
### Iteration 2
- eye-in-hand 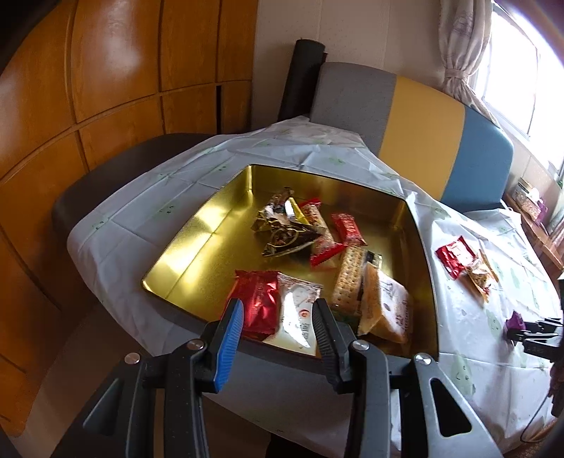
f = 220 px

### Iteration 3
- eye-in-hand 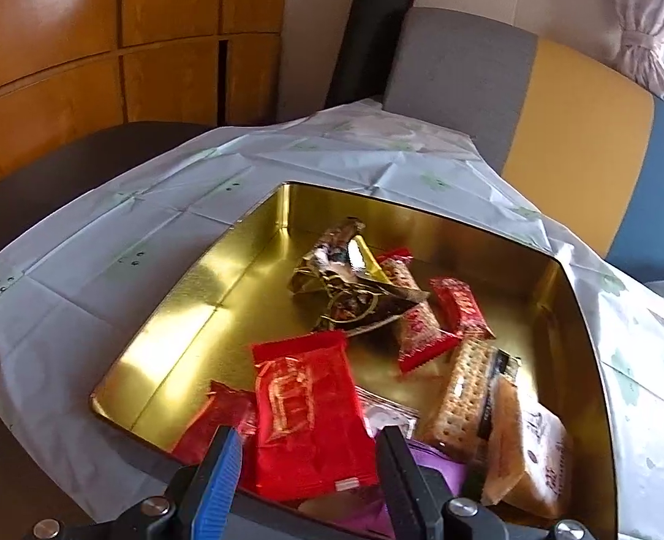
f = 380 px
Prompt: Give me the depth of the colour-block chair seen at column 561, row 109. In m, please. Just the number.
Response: 0.81

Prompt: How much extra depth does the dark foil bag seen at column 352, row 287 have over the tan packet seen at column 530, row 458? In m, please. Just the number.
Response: 0.10

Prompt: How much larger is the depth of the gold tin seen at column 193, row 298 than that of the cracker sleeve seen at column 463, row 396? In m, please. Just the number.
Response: 0.03

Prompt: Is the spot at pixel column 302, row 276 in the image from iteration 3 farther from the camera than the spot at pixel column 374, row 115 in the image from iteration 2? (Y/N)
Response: N

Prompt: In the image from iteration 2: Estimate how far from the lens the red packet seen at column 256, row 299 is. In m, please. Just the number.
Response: 0.20

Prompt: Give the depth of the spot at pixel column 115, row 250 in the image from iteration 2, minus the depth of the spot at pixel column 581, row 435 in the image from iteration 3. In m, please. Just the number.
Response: 0.07

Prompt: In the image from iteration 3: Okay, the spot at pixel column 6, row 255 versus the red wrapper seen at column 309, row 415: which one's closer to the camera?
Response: red wrapper seen at column 309, row 415

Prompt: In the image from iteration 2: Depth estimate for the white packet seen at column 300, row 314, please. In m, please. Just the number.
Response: 0.19

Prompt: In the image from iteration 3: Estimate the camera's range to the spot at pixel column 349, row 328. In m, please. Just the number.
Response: 0.25

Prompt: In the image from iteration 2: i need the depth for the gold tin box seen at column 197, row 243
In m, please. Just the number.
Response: 0.26

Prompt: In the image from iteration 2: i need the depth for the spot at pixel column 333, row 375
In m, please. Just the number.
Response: 0.07

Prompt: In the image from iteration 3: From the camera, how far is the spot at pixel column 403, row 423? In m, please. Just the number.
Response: 0.19

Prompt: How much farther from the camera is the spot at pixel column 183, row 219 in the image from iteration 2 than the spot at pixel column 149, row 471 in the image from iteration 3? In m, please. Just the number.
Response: 0.15

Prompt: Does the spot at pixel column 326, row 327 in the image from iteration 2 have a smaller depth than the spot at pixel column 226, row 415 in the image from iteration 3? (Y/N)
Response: Y

